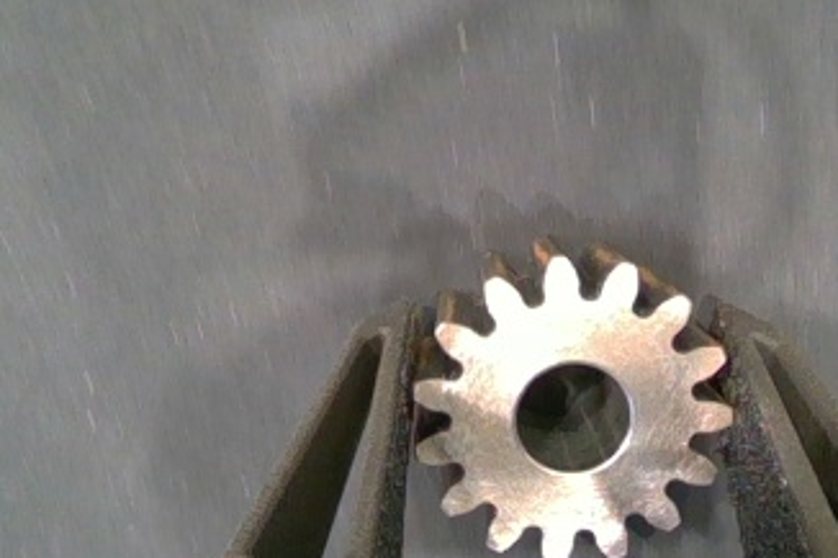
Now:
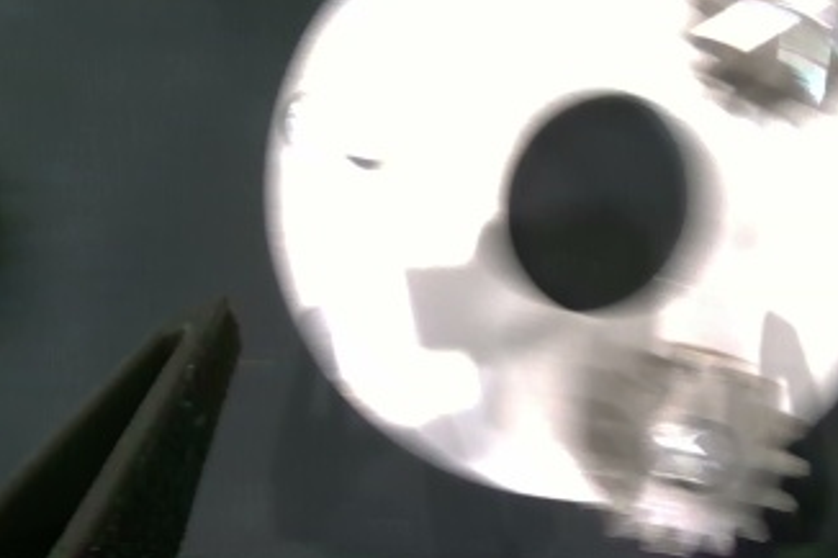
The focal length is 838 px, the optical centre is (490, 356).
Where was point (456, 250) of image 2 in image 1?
out of view
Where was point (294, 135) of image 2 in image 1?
out of view
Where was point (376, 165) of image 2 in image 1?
out of view
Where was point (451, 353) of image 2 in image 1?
out of view
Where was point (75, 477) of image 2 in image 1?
on the gripper
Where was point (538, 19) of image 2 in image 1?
out of view
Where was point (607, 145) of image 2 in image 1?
out of view
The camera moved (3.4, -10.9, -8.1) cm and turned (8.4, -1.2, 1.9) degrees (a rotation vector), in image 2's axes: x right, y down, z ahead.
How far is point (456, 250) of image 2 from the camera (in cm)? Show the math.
In image 1: out of view, so can't triangulate
Depth by eye ≈ 18.6 cm
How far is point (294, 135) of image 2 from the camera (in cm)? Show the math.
In image 1: out of view, so can't triangulate
Depth by eye ≈ 18.4 cm
